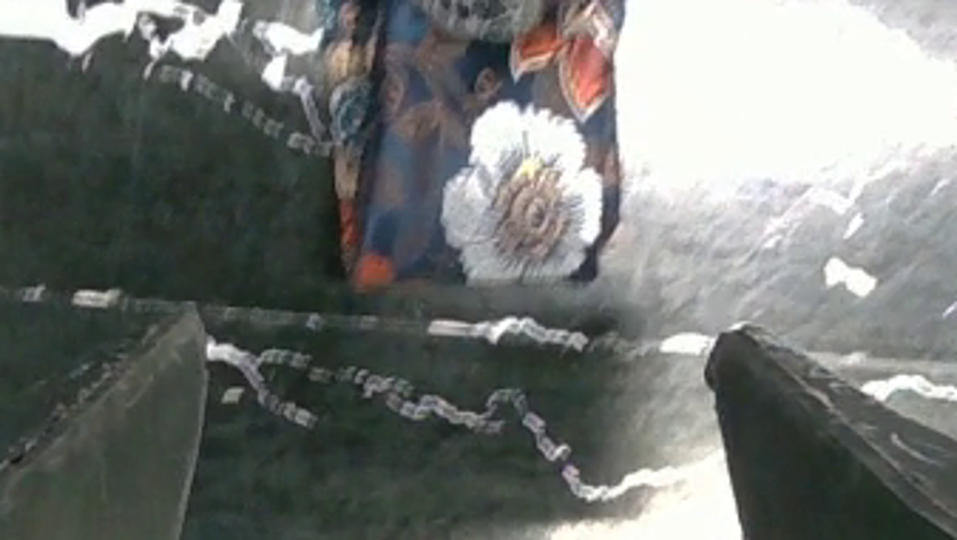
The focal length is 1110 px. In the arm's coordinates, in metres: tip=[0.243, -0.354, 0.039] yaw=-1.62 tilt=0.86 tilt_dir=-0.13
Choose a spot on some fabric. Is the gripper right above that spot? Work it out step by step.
Fabric: pixel (472, 149)
Spot straight below the gripper: (453, 329)
Gap right in the image ≈ 0.001 m
Gap up in the image ≈ 0.028 m
Image right, in the arm's axes = (cos(yaw), sin(yaw)) = (cos(-1.62), sin(-1.62)) = (-0.049, -0.999)
Image up, in the arm's axes = (-sin(yaw), cos(yaw)) = (0.999, -0.049)
Move = gap right × image right + gap up × image up = 0.001 × (-0.049, -0.999) + 0.028 × (0.999, -0.049) = (0.028, -0.002) m
Target = tip + move = (0.243, -0.354) + (0.028, -0.002) = (0.271, -0.356) m
Distance to move = √(0.028² + (-0.002)²) = 0.028 m
Lined up (within 0.02 m)? 0.028 ≥ 0.02, so no
